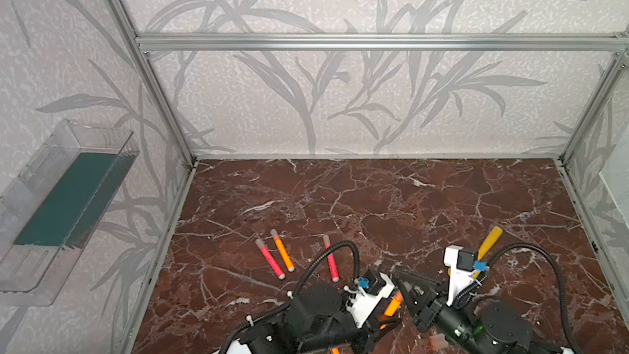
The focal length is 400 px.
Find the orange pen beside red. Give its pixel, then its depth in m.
(275, 233), 1.050 m
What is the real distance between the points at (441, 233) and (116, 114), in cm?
85.1
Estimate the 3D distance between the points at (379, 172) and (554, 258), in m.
0.53
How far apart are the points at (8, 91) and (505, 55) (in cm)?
104.0
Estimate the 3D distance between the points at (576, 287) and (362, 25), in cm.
82.0
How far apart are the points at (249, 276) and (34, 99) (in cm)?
55.2
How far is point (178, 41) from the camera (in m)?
0.96
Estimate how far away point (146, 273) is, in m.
1.04
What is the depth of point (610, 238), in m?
1.08
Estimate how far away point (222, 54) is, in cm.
101.1
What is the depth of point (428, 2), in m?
0.92
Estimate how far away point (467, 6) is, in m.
0.93
